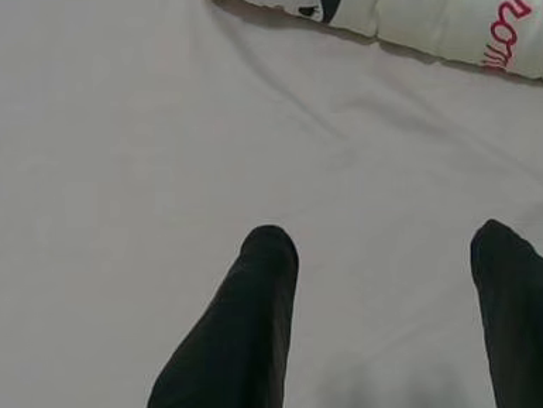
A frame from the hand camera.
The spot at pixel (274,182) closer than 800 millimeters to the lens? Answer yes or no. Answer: yes
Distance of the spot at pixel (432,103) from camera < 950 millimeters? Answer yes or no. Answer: yes
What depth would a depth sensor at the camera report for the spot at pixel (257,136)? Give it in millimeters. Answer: about 447 millimeters
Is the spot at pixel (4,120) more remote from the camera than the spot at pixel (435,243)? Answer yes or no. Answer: yes
